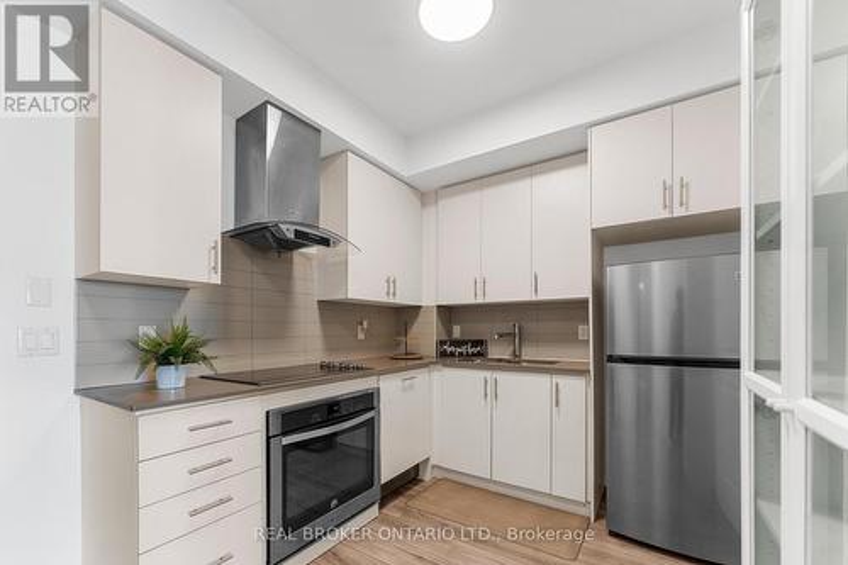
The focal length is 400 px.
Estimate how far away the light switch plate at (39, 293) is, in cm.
152.9
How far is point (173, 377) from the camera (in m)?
1.700
